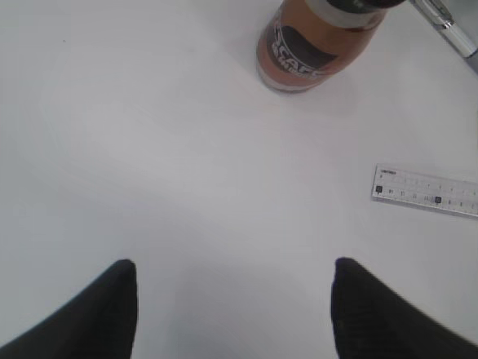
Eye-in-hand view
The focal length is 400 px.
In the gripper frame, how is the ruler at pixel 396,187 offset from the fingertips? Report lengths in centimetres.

13.4 cm right, 4.9 cm down, 20.6 cm forward

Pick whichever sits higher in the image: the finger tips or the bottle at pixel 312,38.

the bottle at pixel 312,38

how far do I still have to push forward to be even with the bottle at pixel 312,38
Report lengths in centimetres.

about 13.5 cm

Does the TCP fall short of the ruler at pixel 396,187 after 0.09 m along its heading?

yes

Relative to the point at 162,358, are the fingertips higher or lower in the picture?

higher

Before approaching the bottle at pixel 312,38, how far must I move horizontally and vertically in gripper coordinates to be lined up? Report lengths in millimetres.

43 mm right, 67 mm up

